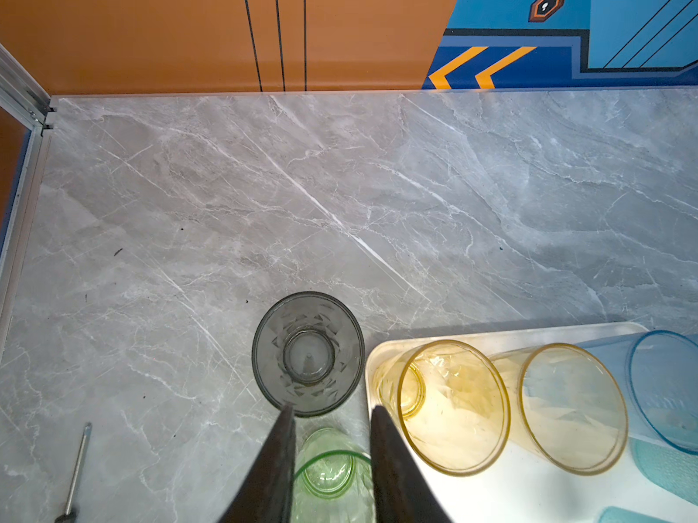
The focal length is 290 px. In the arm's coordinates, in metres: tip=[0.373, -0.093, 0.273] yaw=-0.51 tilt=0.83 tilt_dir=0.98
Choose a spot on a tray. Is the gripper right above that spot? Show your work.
Tray: pixel (523, 489)
Going straight down, the gripper lands at: (316, 397)
Offset right in the image ≈ 0.232 m
Offset up in the image ≈ -0.097 m
Image right, in the arm's axes = (cos(yaw), sin(yaw)) = (cos(-0.51), sin(-0.51)) = (0.873, -0.488)
Image up, in the arm's axes = (-sin(yaw), cos(yaw)) = (0.488, 0.873)
Move = offset right · image right + offset up · image up = 0.232 · (0.873, -0.488) + (-0.097) · (0.488, 0.873) = (0.155, -0.198) m
Target = tip + move = (0.373, -0.093) + (0.155, -0.198) = (0.528, -0.291) m
Length of the move = √(0.155² + (-0.198)²) = 0.251 m
Lined up (within 0.02 m)? 0.251 ≥ 0.02, so no
